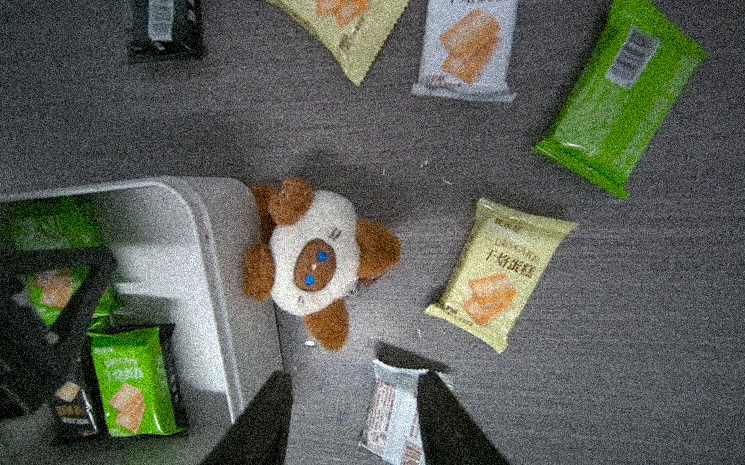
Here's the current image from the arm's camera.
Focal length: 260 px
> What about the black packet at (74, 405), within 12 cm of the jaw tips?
no
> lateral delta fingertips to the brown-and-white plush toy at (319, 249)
2.5 cm to the left
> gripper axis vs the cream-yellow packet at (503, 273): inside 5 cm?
no
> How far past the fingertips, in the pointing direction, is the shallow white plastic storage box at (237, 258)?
6.6 cm
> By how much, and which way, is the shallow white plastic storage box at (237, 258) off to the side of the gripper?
7.3 cm to the left
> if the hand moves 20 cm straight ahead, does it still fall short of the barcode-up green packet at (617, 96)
no
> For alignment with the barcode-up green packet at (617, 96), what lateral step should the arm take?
13.1 cm to the right
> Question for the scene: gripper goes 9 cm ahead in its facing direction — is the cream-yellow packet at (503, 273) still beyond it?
no
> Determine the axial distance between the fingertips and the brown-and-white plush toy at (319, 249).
6.4 cm
